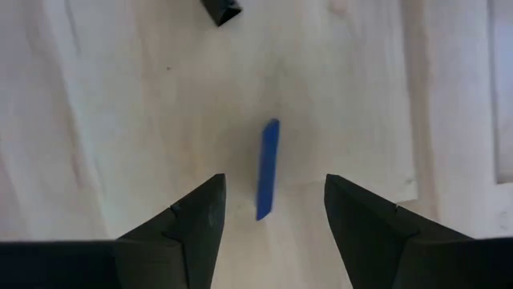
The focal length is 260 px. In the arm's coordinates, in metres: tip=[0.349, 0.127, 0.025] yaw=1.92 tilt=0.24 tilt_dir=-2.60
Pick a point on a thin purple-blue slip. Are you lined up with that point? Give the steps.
Thin purple-blue slip: at (271, 129)
Where the gripper would land: (277, 169)
Gap right in the picture: about -0.004 m
Gap up in the picture: about 0.022 m
Picture right, in the arm's axes = (cos(yaw), sin(yaw)) = (cos(1.92), sin(1.92)) = (-0.342, 0.940)
Picture up, in the arm's axes = (-sin(yaw), cos(yaw)) = (-0.940, -0.342)
Move = gap right * picture right + gap up * picture up = -0.004 * (-0.342, 0.940) + 0.022 * (-0.940, -0.342) = (-0.019, -0.011) m
Target = tip + move = (0.349, 0.127) + (-0.019, -0.011) = (0.330, 0.116) m
Distance to move = sqrt((-0.019)^2 + (-0.011)^2) = 0.022 m
Lined up (within 0.02 m)? 0.022 >= 0.02, so no
